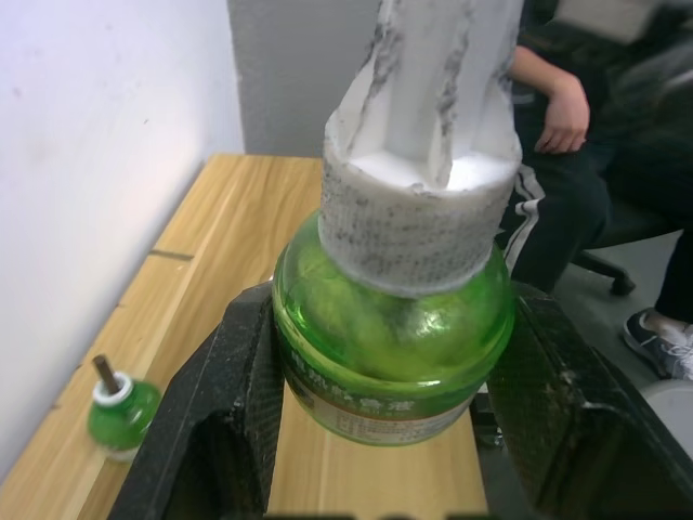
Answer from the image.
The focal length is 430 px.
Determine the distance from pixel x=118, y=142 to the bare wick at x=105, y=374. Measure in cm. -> About 21.8 centimetres.
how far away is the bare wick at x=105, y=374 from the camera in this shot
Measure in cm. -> 24.4 centimetres, roughly.
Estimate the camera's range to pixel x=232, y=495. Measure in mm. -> Estimated at 63 millimetres.
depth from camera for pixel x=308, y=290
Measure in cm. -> Depth: 6.6 centimetres.
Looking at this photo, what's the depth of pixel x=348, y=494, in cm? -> About 25.4 centimetres from the camera.
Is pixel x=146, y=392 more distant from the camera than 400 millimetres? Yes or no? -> no
